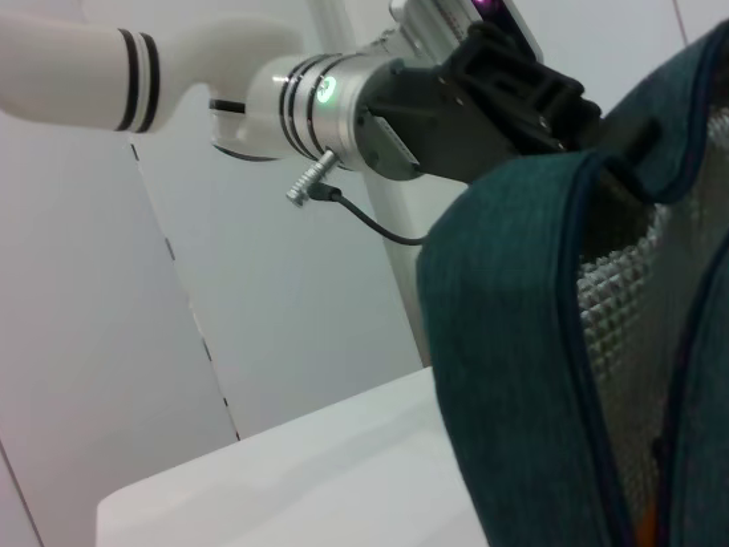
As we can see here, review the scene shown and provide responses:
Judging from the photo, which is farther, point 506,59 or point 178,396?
point 178,396

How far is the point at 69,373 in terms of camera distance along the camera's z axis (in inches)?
56.92

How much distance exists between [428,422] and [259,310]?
86.1 centimetres

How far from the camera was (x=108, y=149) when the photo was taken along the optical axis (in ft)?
4.728

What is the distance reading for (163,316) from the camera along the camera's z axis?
1484 millimetres

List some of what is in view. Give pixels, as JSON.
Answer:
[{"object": "bag", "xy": [535, 406]}]

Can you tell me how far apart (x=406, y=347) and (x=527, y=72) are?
1251 millimetres

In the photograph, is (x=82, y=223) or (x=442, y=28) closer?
(x=442, y=28)

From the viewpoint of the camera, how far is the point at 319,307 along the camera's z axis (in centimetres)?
151.7

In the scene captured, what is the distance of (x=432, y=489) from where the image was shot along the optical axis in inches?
21.45

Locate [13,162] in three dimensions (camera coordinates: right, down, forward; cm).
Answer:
(-59.8, -18.9, 141.8)

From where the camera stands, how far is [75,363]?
57.05 inches

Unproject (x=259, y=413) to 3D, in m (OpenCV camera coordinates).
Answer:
(-0.197, 0.264, 1.521)

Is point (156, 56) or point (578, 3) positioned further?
point (578, 3)

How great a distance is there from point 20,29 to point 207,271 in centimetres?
103.6

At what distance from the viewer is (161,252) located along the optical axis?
1476 millimetres

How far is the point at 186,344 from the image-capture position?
1.494 m

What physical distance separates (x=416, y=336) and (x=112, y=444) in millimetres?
583
